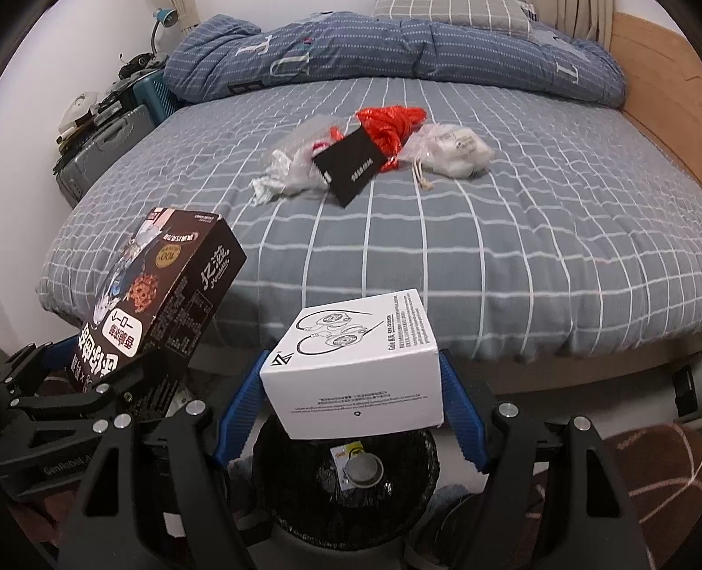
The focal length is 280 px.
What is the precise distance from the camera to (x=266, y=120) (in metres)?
0.51

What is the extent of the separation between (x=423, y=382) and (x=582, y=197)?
1.217 feet

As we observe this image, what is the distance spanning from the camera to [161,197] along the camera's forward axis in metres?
0.35

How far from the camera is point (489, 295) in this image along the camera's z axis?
7.96 inches

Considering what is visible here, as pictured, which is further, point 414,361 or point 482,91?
point 482,91

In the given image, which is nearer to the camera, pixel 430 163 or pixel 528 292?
pixel 528 292

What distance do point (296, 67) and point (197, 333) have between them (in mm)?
926

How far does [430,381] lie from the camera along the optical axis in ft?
0.30

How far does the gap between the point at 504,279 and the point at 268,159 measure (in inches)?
11.06

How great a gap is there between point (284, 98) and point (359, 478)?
95.4cm

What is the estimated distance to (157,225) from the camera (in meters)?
0.16

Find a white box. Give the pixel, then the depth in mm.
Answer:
(357, 364), 93 mm

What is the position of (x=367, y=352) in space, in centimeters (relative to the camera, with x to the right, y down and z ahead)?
(0.6, 2.4, 9.7)

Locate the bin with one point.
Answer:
(348, 481)

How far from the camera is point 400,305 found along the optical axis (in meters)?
0.13

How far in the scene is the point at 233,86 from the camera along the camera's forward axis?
76.3 cm

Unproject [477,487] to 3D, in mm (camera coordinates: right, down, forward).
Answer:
(293, 476, 465)

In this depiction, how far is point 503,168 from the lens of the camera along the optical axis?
0.988 ft

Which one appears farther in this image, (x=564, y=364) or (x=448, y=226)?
(x=564, y=364)
